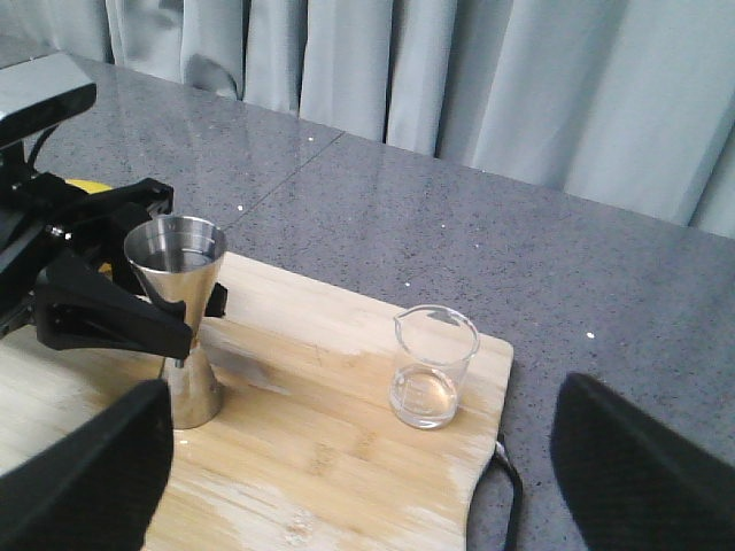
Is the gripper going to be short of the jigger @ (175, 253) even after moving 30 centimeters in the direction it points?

no

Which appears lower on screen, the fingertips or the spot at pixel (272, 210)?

the fingertips

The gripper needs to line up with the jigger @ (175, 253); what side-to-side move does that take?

left by 9.6 centimeters

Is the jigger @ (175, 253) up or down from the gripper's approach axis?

down

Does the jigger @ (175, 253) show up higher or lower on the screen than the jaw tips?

higher

